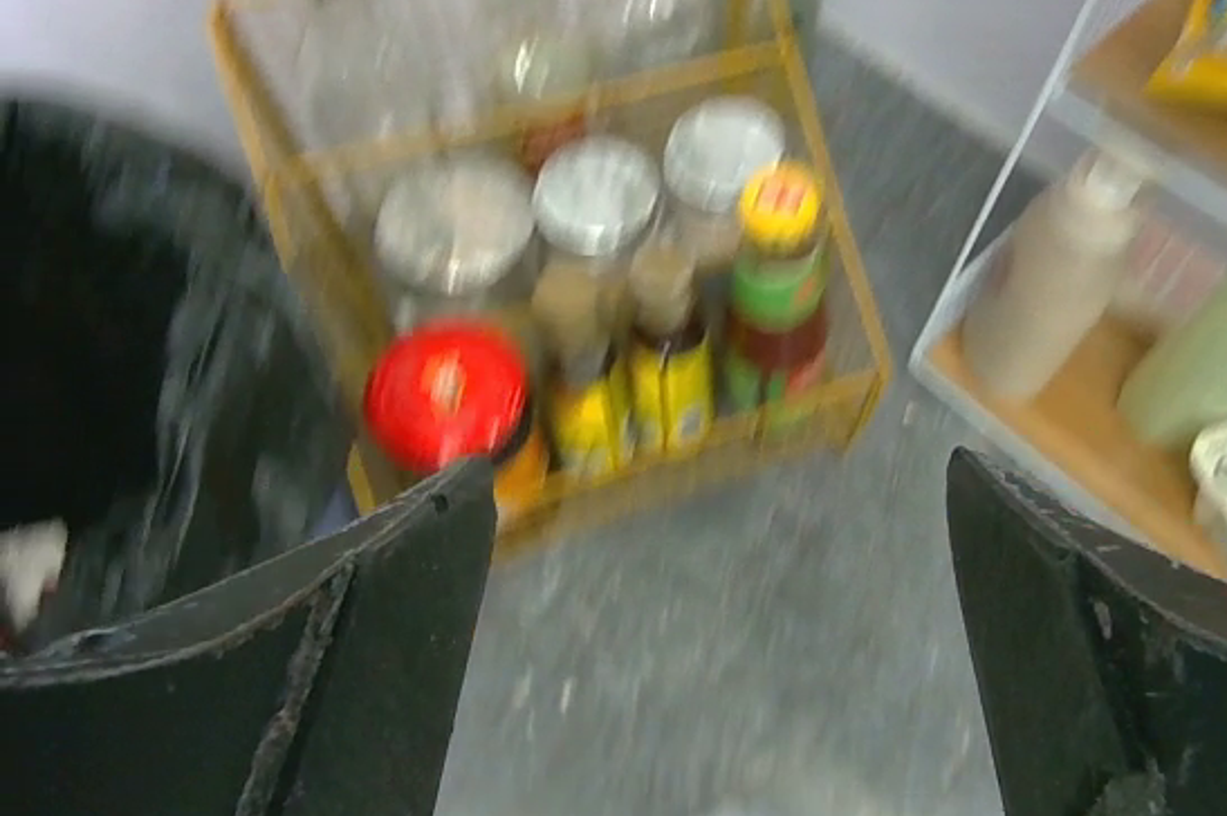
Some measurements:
Which way, left or right, should the jar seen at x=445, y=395 be dragged across the image to reach the bottle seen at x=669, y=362? right
The gripper's maximum opening is 9 centimetres. Is the bottle narrow enough to go between the fingers? Answer yes or no. yes
